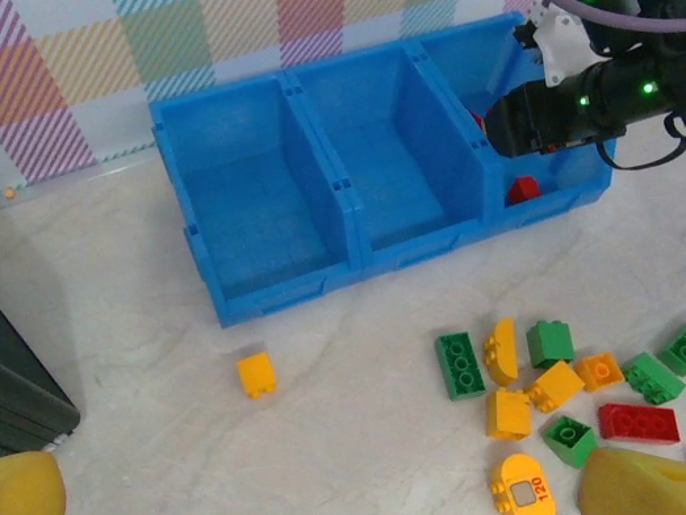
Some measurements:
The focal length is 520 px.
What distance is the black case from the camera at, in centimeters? 37.8
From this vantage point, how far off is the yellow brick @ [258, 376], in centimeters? 50.3
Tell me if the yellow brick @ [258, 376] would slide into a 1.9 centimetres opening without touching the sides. Nope
